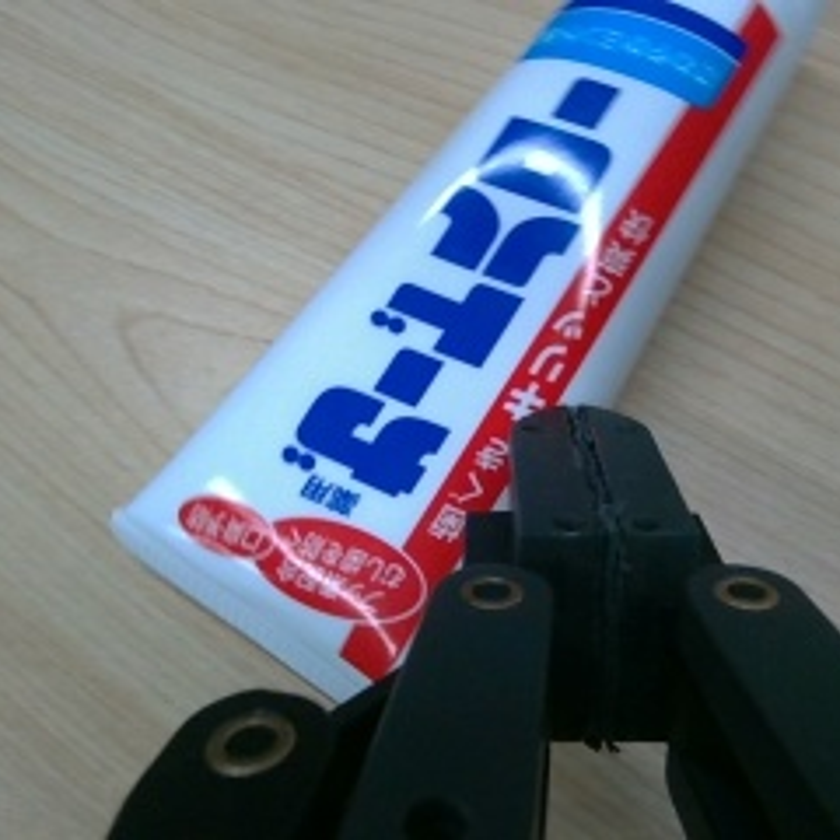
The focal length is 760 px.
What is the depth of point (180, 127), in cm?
15.6
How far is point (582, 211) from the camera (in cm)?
11.7
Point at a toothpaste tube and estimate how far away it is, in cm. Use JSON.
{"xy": [481, 316], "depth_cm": 11.6}
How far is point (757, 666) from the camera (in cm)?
6.1
